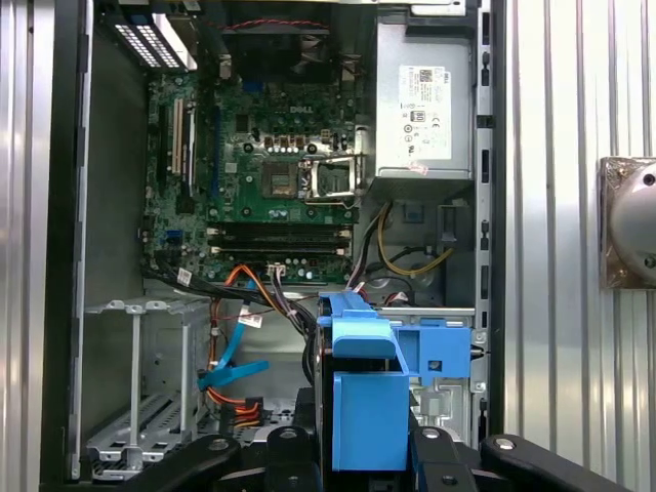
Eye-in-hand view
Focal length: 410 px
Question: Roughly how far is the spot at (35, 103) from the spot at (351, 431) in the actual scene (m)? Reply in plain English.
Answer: As the crow flies, the spot at (35, 103) to the spot at (351, 431) is 0.579m.

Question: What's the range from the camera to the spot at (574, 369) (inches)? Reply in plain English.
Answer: From the lens, the spot at (574, 369) is about 19.1in away.

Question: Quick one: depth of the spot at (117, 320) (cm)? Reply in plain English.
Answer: The estimated depth of the spot at (117, 320) from the camera is 42.5cm.

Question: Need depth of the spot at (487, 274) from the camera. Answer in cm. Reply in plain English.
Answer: The camera sees the spot at (487, 274) at a depth of 32.0cm.

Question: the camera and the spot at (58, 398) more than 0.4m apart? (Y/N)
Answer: N

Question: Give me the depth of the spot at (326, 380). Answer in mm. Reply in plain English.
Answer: In camera coordinates, the spot at (326, 380) has a depth of 115mm.

